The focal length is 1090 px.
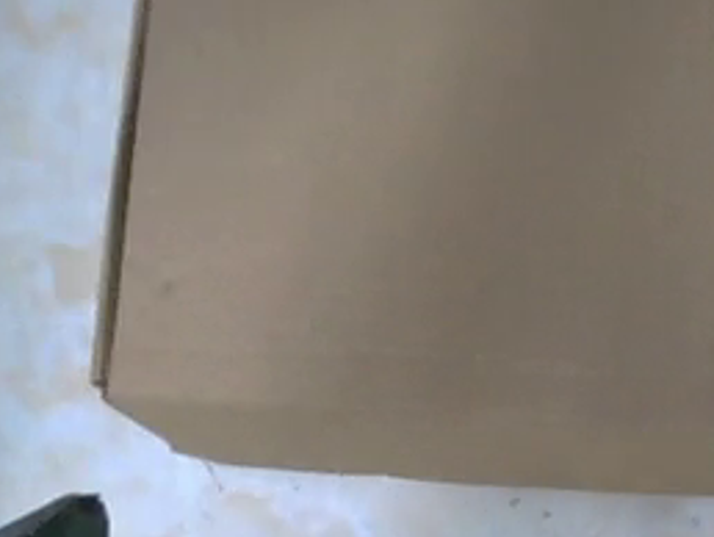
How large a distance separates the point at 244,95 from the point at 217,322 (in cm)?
7.2

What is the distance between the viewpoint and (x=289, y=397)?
1.068ft

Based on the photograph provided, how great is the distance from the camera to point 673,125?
29.1 centimetres

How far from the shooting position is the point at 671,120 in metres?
0.29

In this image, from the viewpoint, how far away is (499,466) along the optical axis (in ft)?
1.08

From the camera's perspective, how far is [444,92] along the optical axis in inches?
12.74

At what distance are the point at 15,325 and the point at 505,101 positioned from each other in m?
0.25

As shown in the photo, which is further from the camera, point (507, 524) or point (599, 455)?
point (507, 524)

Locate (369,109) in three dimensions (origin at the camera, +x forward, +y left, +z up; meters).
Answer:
(0.333, -0.004, 0.047)

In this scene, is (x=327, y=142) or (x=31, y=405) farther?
(x=31, y=405)

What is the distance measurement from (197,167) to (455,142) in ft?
0.29

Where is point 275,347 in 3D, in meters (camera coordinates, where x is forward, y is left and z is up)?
(0.331, 0.024, -0.024)

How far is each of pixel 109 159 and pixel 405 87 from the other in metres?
0.17

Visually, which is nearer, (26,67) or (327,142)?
(327,142)

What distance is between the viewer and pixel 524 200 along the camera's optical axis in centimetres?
30.5

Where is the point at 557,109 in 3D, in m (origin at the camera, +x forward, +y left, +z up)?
(0.307, -0.056, 0.044)

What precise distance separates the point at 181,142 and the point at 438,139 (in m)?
0.09

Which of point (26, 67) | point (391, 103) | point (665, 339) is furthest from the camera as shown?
point (26, 67)

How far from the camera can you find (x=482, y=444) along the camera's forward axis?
31.0 cm

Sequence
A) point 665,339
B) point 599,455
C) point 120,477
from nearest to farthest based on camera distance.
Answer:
point 665,339, point 599,455, point 120,477

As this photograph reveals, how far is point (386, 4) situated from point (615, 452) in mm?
151

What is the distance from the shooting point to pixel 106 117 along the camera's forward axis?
463 mm

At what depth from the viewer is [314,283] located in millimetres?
329
